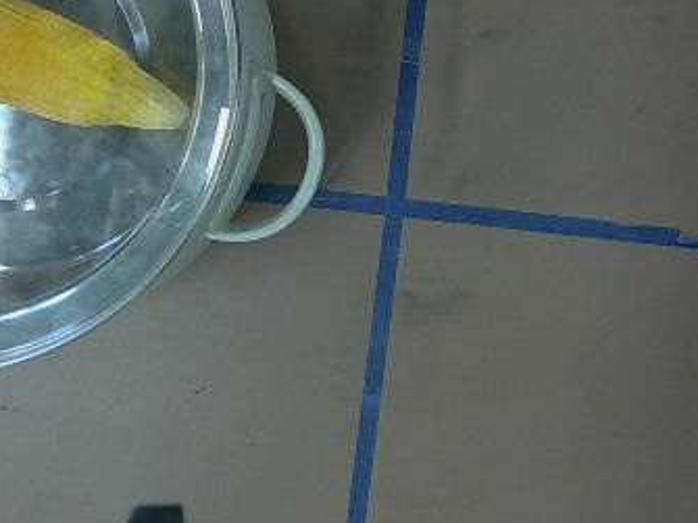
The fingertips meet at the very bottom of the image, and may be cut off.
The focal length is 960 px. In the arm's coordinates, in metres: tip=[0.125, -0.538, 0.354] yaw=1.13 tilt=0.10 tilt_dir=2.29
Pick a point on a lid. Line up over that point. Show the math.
Lid: at (44, 228)
Where the gripper would land: (399, 273)
Offset right in the picture ~ -0.160 m
Offset up in the picture ~ 0.032 m
Picture right, in the arm's axes = (cos(yaw), sin(yaw)) = (cos(1.13), sin(1.13)) = (0.427, 0.904)
Picture up, in the arm's axes = (-sin(yaw), cos(yaw)) = (-0.904, 0.427)
Move = offset right * picture right + offset up * picture up = -0.160 * (0.427, 0.904) + 0.032 * (-0.904, 0.427) = (-0.097, -0.131) m
Goal = tip + move = (0.125, -0.538) + (-0.097, -0.131) = (0.028, -0.669) m
Length of the move = sqrt((-0.097)**2 + (-0.131)**2) = 0.163 m
Lined up already (within 0.02 m)? 0.163 >= 0.02, so no
